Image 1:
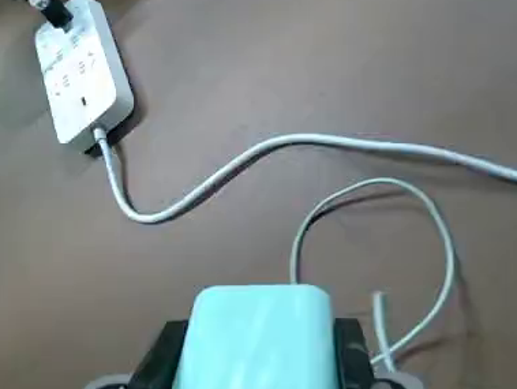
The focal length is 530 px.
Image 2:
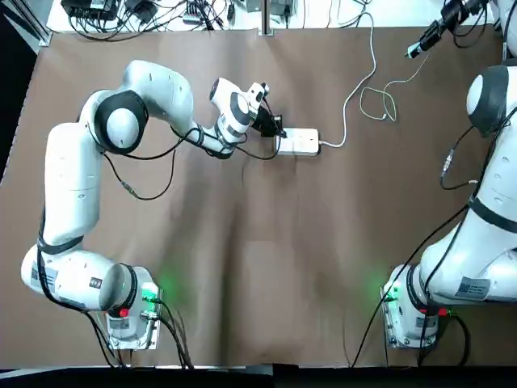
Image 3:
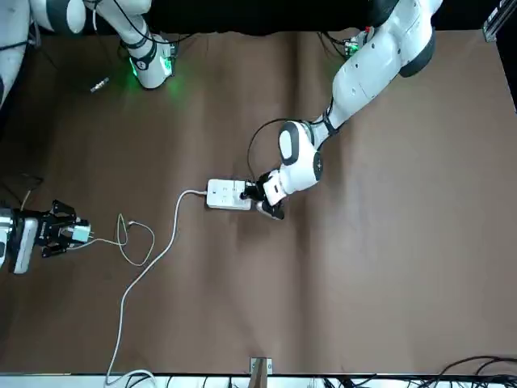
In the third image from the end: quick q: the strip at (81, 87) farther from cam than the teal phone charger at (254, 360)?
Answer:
yes
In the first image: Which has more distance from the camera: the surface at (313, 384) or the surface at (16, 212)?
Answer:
the surface at (16, 212)
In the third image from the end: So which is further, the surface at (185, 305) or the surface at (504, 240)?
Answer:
the surface at (185, 305)
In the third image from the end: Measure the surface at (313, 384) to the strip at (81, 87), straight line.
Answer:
0.509 m
